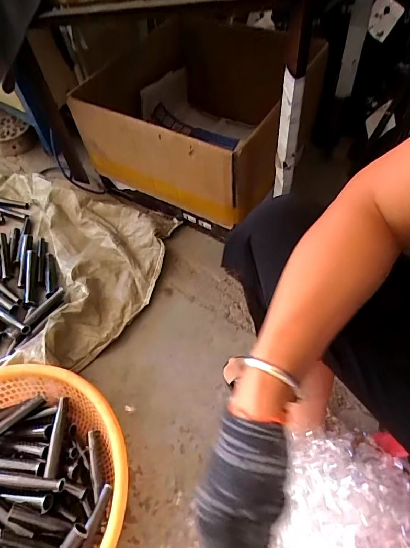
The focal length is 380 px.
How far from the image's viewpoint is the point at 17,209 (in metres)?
1.050

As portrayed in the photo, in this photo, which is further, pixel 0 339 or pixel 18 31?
pixel 0 339

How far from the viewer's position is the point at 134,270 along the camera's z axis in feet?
2.951

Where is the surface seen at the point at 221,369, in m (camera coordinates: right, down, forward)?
(0.034, 0.197, 0.786)

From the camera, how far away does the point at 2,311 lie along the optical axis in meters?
0.846

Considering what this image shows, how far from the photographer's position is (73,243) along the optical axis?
985mm

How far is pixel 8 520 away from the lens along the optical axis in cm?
58.2

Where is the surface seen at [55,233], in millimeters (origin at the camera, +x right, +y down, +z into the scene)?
(-388, -105, 981)

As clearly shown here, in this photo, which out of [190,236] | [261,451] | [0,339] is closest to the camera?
[261,451]

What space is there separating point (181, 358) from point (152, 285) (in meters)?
0.188

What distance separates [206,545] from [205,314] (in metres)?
0.590

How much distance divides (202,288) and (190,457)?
0.363m

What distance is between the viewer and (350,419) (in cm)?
71.2

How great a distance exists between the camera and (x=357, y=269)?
317 millimetres

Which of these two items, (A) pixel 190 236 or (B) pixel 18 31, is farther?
(A) pixel 190 236

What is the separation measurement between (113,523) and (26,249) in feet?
2.185

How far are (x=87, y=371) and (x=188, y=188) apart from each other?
0.455 metres

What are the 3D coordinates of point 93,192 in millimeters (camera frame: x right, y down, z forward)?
(-293, -213, 994)

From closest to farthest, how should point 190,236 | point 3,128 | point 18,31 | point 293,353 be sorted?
1. point 293,353
2. point 18,31
3. point 190,236
4. point 3,128

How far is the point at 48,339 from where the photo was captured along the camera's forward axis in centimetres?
74.9

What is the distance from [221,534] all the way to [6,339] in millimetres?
703

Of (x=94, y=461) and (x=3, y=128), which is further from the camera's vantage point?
(x=3, y=128)

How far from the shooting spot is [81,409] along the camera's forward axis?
0.711 meters
